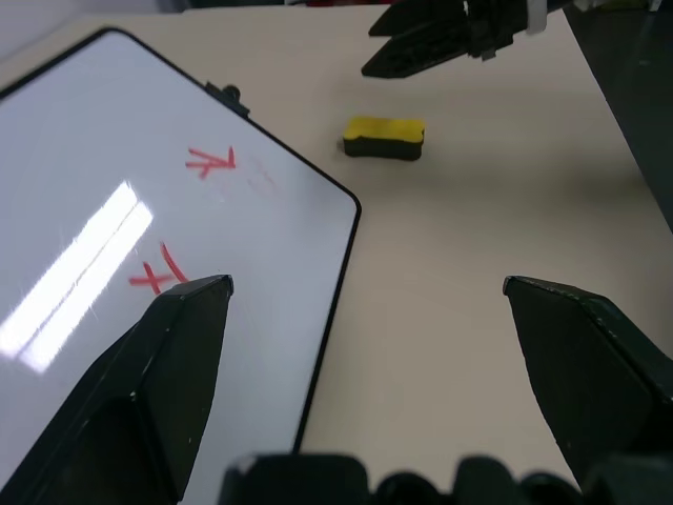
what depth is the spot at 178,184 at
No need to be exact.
22 cm from the camera.
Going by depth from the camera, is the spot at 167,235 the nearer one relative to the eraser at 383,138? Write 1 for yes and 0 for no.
1
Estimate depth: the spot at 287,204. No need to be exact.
26 cm from the camera.
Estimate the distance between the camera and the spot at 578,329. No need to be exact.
Looks like 7 cm.
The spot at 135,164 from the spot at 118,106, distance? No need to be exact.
Close to 4 cm.
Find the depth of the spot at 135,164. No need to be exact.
I'd estimate 21 cm.
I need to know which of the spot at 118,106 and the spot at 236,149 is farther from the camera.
That's the spot at 236,149.
